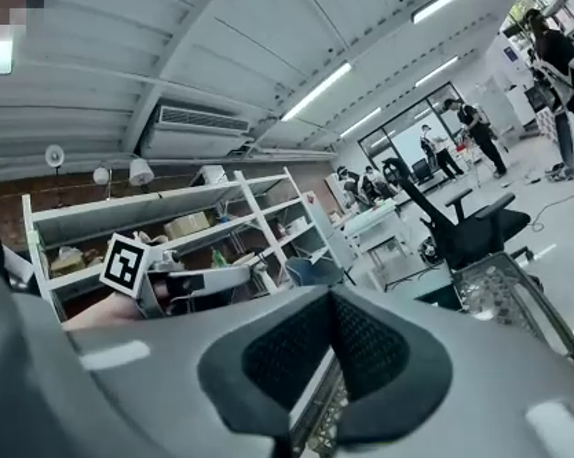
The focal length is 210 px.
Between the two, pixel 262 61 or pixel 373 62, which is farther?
pixel 373 62

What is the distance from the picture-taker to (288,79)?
7.756 ft

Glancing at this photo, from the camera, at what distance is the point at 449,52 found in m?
2.462

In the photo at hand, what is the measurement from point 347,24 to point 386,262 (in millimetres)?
3230

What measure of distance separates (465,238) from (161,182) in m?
3.002

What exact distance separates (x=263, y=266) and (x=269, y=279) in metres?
0.185

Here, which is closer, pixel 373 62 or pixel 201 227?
pixel 201 227

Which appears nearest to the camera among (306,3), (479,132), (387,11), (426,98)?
(306,3)

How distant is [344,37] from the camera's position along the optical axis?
185.0cm

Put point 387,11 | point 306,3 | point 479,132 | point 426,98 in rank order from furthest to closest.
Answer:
point 426,98, point 479,132, point 387,11, point 306,3

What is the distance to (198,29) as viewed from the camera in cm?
108.3

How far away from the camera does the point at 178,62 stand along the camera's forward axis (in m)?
1.303

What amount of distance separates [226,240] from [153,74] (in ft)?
6.537

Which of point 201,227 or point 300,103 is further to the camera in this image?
point 300,103

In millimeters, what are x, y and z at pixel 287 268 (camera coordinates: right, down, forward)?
(-4, 434, 2309)

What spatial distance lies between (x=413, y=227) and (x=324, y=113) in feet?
9.662

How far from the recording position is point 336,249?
332.2 centimetres

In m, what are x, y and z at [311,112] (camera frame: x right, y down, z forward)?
(0.420, -2.257, 3.578)

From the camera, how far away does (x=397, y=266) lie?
2.439m

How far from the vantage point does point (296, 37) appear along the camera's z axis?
1.683 meters

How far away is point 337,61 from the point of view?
86.68 inches

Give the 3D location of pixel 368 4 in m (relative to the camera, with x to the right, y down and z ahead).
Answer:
(0.808, -2.521, 1.366)

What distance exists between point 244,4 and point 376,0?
1.581 meters
